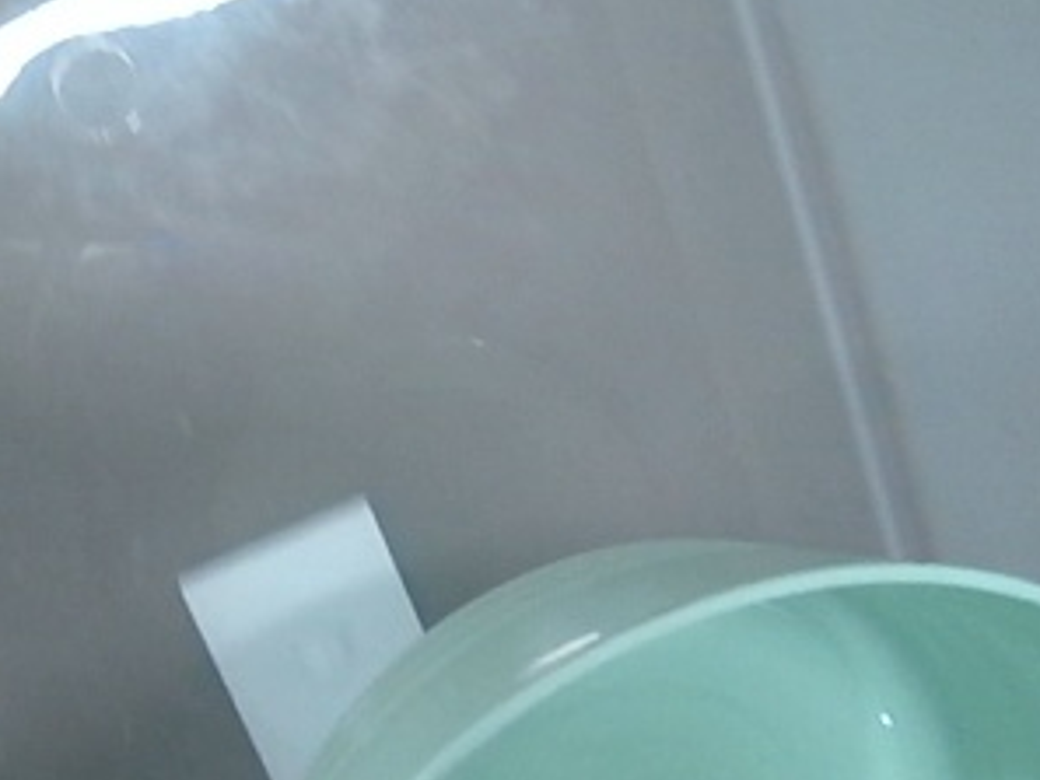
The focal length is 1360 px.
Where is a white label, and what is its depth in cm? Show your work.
Pixel: (306, 624)
Edge pixels: (230, 690), (413, 602)
Apparent size = √((413 − 230)² + (690 − 602)²) = 203 px
True size ≈ 3.5 cm
Depth = focal length × true size / apparent size = 1360 × 3.5 / 203 = 23.4 cm
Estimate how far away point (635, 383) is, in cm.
23.0
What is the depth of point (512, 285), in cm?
22.4
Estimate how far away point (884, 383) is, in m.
0.235
